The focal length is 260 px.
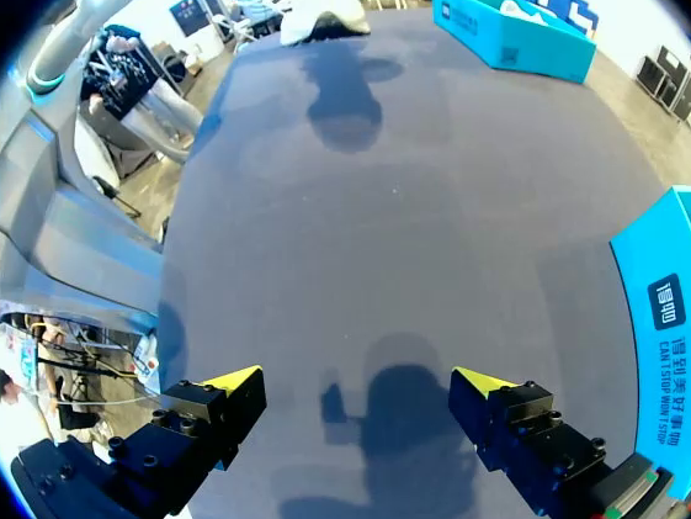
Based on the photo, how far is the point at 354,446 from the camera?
0.203 meters

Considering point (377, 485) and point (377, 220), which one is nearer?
point (377, 485)

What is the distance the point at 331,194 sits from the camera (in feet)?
1.013

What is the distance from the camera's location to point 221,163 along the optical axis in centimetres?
38.8

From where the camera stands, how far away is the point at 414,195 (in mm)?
285

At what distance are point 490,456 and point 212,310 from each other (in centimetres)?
31.5

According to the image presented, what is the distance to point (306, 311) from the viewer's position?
263 millimetres

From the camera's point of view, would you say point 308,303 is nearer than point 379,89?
Yes

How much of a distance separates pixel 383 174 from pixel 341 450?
0.311m

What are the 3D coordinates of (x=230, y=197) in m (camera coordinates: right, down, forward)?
(-0.168, -0.092, 0.348)

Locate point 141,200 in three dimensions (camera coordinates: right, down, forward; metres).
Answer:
(-1.849, -0.569, 1.761)

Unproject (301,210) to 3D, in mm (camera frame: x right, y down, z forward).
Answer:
(-54, -60, 310)

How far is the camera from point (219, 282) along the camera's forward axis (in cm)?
30.0

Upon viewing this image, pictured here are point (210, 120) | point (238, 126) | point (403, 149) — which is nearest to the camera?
point (403, 149)

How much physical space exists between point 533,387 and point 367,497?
225 mm

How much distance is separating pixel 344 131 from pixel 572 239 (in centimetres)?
34.1

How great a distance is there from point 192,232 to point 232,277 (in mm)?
122

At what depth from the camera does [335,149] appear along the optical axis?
0.336 meters

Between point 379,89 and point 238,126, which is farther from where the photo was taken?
point 238,126

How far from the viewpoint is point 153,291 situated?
1.946 ft

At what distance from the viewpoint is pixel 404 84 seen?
371 mm

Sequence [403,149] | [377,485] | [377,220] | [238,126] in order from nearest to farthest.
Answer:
[377,485] → [377,220] → [403,149] → [238,126]

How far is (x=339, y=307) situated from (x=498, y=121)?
1.172 ft
